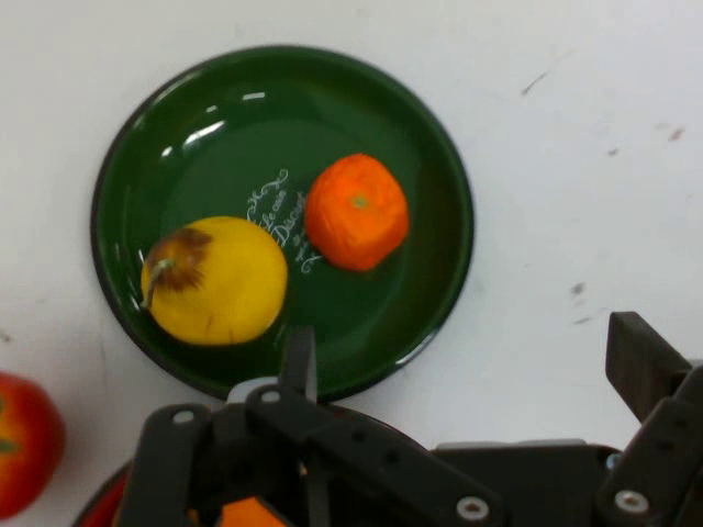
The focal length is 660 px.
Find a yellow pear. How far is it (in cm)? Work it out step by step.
Location: (213, 280)
Opposite edges: (214, 217), (214, 346)
Size in pixels = 346 - 217 = 129 px
Real size ≈ 6.9 cm
Distance = focal length * real size / size in pixels = 660 * 6.9 / 129 = 35.3 cm
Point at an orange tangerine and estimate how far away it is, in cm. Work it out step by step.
Location: (356, 212)
Opposite edges: (319, 176), (393, 250)
Size in pixels = sqrt((393 - 319)^2 + (250 - 176)^2) = 105 px
Real size ≈ 6.1 cm
Distance = focal length * real size / size in pixels = 660 * 6.1 / 105 = 38.3 cm
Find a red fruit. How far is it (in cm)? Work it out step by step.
Location: (23, 445)
Opposite edges: (32, 382), (32, 502)
Size in pixels = 502 - 382 = 120 px
Real size ≈ 6.3 cm
Distance = focal length * real size / size in pixels = 660 * 6.3 / 120 = 34.6 cm
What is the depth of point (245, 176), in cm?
42.8
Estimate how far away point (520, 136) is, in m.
0.448
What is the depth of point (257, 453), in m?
0.130
